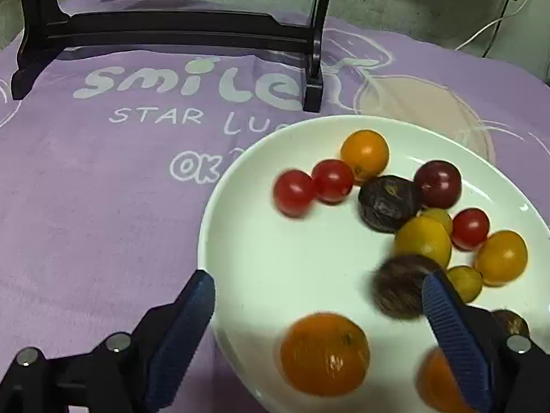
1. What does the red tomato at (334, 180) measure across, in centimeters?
For the red tomato at (334, 180), the width is 2.7 centimeters.
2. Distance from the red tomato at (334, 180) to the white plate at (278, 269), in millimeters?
The distance from the white plate at (278, 269) to the red tomato at (334, 180) is 70 millimeters.
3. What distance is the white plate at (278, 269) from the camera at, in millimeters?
Looking through the camera, the white plate at (278, 269) is about 203 millimeters away.
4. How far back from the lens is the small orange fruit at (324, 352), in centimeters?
From the lens, the small orange fruit at (324, 352) is about 13.9 centimeters away.
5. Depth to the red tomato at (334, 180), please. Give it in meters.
Along the camera's viewing axis, the red tomato at (334, 180) is 0.231 meters out.
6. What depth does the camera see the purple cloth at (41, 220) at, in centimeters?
Along the camera's viewing axis, the purple cloth at (41, 220) is 18.3 centimeters out.
